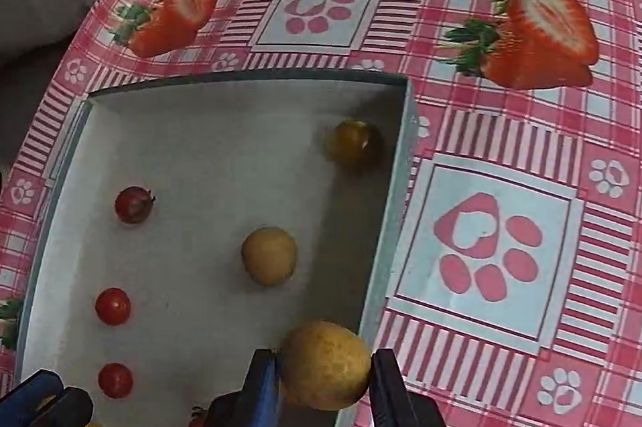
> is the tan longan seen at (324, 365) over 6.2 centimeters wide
nope
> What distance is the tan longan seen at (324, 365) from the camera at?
0.107 meters
